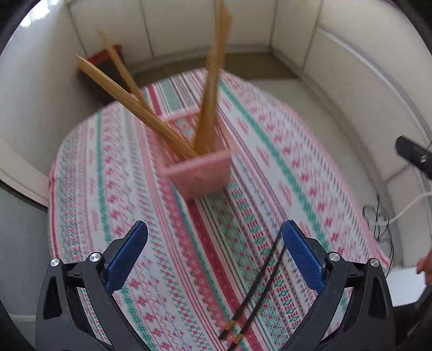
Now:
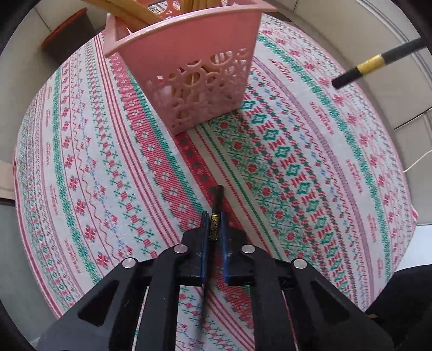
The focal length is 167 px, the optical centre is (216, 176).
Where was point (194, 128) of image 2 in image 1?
[198, 198]
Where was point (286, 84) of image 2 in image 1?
[263, 169]
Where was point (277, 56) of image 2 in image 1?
[263, 143]
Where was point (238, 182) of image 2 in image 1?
[220, 233]
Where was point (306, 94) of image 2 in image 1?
[277, 176]
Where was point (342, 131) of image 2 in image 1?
[301, 202]
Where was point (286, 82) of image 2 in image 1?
[263, 167]
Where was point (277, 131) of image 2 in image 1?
[248, 205]
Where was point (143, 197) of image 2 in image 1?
[164, 234]
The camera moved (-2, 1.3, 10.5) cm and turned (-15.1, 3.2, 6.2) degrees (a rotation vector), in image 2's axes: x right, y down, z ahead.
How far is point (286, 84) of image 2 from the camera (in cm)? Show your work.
Match in image 1: (263, 169)
Lens distortion: too large to triangulate
Estimated depth ≈ 15.1 cm
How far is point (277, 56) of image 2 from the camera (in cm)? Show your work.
Match in image 1: (263, 143)
Lens distortion: too large to triangulate
Estimated depth ≈ 15.9 cm
